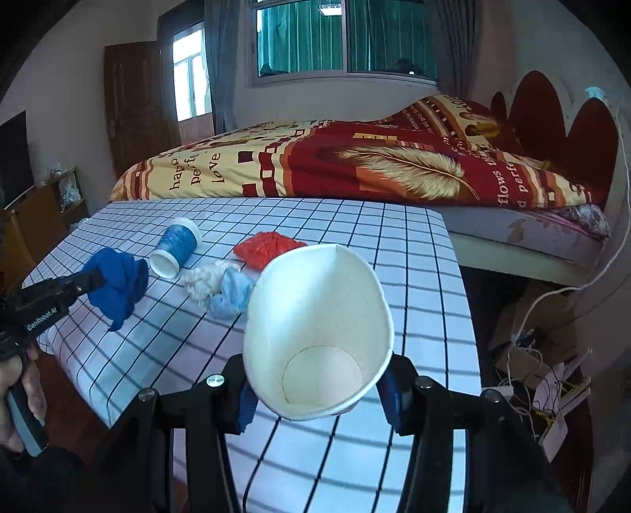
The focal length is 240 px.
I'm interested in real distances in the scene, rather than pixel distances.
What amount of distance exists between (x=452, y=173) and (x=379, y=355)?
541mm

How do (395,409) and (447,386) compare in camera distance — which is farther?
(447,386)

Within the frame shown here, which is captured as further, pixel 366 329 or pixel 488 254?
pixel 488 254

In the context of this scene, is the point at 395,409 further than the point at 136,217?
No

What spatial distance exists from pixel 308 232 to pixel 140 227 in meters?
0.46

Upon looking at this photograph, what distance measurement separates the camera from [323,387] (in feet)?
0.36

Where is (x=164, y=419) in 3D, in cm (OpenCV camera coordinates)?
(-5.6, 5.3, 6.3)

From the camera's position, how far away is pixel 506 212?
0.46m

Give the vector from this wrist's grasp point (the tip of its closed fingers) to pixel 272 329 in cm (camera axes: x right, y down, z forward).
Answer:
(-2.2, -1.1, -2.2)

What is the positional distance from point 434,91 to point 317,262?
2069mm

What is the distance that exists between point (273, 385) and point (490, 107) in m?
2.16

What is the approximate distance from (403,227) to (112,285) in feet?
1.43

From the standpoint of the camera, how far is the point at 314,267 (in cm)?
11.9

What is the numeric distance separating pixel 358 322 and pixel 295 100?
2145mm

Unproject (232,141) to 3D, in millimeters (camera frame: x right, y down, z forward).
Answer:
(-328, -501, 791)

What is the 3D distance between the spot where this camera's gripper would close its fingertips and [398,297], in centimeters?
17.7

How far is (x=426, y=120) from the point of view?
1118mm

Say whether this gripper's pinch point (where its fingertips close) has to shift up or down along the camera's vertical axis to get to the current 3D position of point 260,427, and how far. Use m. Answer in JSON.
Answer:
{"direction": "down", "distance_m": 0.091}

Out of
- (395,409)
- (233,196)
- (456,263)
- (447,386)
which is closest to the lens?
(395,409)

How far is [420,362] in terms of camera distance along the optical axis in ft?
0.68

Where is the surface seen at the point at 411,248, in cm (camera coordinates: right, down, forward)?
(14.6, -3.8, 36.1)

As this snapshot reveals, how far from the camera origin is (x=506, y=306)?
29.69 inches

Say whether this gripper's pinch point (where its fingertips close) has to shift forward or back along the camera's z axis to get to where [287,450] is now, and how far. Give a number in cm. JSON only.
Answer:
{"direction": "forward", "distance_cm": 2.1}

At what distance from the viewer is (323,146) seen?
1.859ft

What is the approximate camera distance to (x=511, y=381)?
53.1 cm

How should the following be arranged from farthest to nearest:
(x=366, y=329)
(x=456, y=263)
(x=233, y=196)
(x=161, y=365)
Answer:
(x=233, y=196) > (x=456, y=263) > (x=161, y=365) > (x=366, y=329)

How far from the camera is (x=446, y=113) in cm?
101.0
